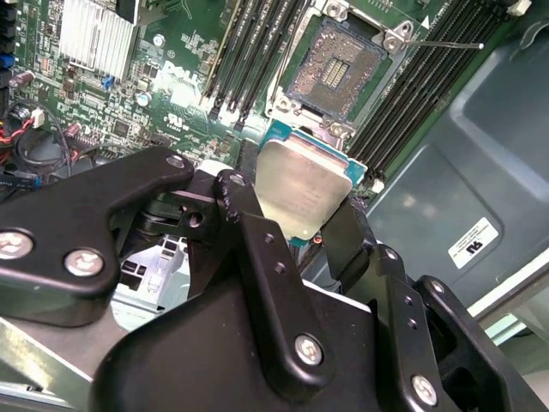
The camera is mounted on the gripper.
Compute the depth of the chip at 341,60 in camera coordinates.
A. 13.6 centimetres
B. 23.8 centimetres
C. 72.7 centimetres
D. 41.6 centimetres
B
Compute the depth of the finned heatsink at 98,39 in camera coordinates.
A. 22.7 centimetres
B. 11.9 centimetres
A
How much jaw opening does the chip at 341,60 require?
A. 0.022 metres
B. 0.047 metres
B
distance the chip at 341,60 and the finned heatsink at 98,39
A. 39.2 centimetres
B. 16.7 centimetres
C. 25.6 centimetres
B
